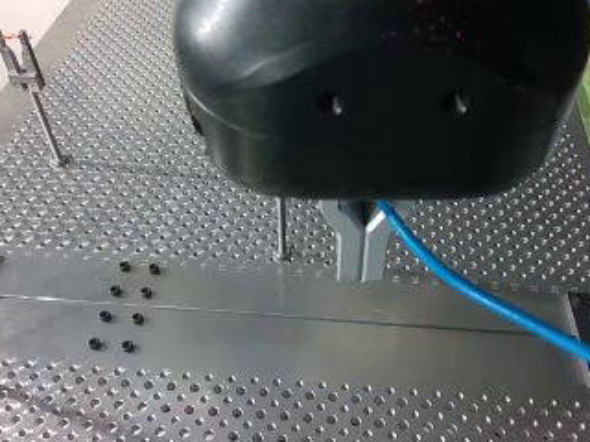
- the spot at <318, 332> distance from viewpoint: 0.523 meters
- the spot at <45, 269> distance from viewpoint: 0.576 meters
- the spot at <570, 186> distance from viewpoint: 0.661 meters
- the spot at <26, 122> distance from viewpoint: 0.744 meters
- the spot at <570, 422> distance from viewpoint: 0.460 meters
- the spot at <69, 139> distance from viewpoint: 0.722 meters
